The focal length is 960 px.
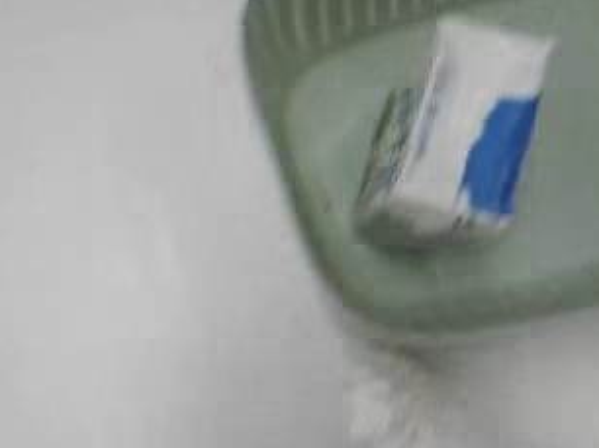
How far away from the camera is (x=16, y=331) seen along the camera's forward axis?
0.389 metres

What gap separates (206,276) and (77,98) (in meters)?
0.094

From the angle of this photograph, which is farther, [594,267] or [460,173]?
[594,267]

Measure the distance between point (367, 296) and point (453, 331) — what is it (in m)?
0.037

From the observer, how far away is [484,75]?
324 millimetres

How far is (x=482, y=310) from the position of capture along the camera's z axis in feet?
1.307

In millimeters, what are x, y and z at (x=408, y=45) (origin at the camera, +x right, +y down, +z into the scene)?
(45, -75, 415)

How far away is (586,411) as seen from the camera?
1.301 ft

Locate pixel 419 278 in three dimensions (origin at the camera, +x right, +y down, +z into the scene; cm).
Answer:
(4.9, 2.3, 39.7)

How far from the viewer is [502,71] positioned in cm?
32.5

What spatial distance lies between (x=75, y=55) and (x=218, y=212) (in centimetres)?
9.1

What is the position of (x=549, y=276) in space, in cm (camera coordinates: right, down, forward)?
(10.1, 2.2, 40.2)

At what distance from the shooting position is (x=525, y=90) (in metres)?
0.324

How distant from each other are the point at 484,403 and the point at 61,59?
227mm

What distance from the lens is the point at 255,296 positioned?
396mm

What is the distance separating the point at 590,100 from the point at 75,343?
23.7 cm

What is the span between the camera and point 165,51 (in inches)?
16.16

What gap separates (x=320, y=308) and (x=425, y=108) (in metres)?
0.109

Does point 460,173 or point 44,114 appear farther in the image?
point 44,114

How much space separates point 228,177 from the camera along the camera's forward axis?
40.3 centimetres
